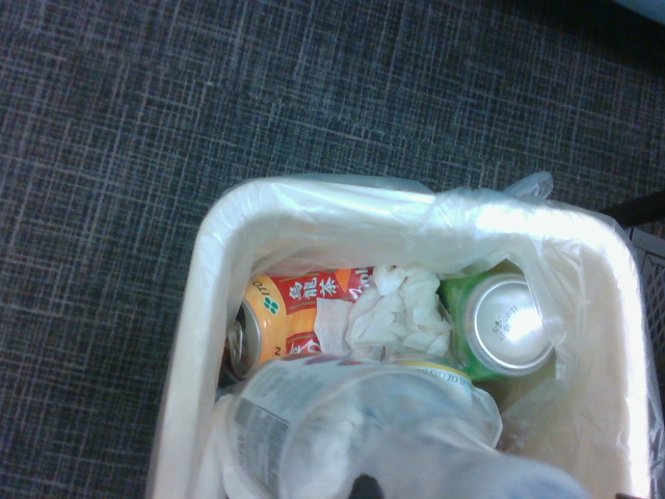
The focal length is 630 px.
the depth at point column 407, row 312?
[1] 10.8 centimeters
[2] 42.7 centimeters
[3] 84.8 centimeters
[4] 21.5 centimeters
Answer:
[2] 42.7 centimeters
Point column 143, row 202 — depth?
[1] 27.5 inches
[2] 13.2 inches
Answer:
[1] 27.5 inches
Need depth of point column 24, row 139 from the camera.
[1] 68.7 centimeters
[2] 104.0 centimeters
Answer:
[1] 68.7 centimeters
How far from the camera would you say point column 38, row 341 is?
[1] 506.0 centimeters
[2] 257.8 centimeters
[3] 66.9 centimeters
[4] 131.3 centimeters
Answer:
[3] 66.9 centimeters
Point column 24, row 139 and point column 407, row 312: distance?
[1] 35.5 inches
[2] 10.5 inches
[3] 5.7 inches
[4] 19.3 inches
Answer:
[4] 19.3 inches
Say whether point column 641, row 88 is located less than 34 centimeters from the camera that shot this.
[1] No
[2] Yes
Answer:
[1] No
